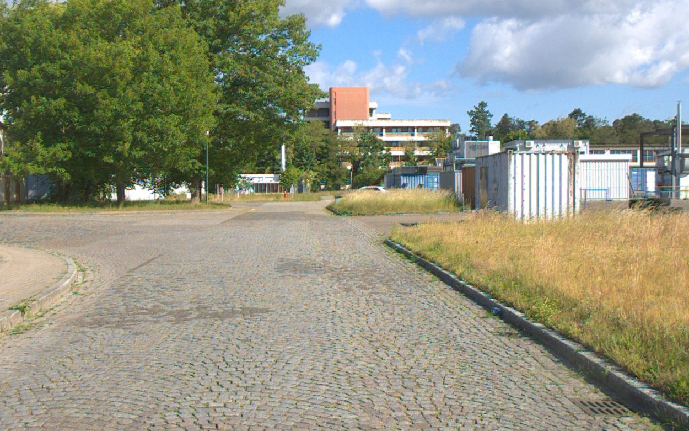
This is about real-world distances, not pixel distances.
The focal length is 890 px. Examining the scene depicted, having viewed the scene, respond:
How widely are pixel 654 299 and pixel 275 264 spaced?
9.80 m

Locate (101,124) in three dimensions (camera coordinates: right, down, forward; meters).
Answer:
(-13.80, -4.93, 50.13)

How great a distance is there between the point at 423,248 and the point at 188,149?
3650cm

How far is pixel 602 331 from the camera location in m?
8.61

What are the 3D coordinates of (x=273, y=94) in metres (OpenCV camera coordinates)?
(-5.08, -8.24, 63.66)

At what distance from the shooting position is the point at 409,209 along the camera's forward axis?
166 feet

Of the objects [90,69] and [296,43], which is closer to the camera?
[90,69]

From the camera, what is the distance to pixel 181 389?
677cm

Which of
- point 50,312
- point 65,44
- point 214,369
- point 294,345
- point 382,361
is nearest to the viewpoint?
point 214,369

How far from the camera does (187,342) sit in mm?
8744

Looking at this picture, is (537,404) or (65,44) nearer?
(537,404)

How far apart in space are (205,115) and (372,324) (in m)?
47.4

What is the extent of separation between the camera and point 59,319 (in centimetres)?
1084

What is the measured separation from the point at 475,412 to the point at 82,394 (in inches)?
115

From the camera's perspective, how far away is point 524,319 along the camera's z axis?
10454 millimetres

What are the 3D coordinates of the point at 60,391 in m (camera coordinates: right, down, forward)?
(-2.19, 1.29, 6.83)

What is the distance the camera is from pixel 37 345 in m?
9.03

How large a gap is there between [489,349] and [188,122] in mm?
46487

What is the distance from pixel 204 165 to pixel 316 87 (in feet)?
33.6

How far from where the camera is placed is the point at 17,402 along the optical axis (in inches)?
256

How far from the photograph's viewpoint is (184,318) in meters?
10.4

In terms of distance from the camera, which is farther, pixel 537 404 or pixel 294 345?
pixel 294 345

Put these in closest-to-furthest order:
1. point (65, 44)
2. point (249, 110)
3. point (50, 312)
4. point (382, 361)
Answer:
point (382, 361)
point (50, 312)
point (65, 44)
point (249, 110)
